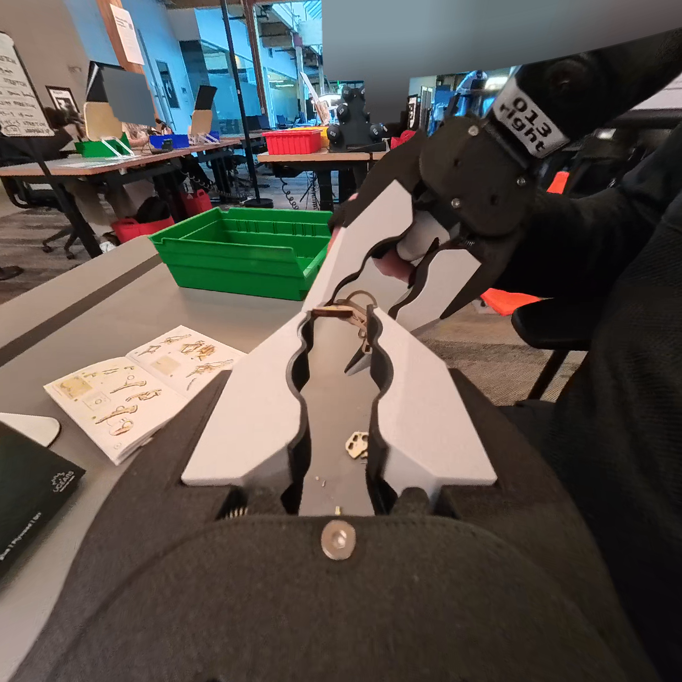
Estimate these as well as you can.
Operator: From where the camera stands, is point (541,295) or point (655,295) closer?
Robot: point (655,295)
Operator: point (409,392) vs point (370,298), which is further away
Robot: point (370,298)
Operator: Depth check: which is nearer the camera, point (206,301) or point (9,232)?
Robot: point (206,301)
